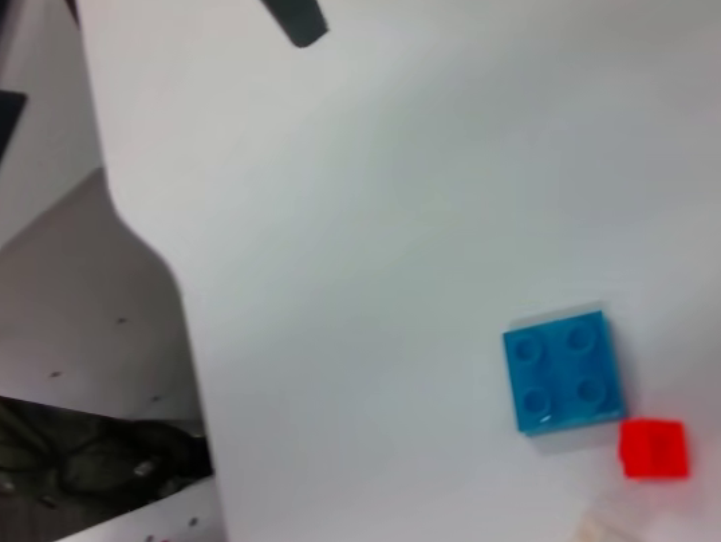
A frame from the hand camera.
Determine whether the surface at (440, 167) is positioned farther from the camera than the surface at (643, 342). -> yes
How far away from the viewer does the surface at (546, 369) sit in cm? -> around 24.4 cm
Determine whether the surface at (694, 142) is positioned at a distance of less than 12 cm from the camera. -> no
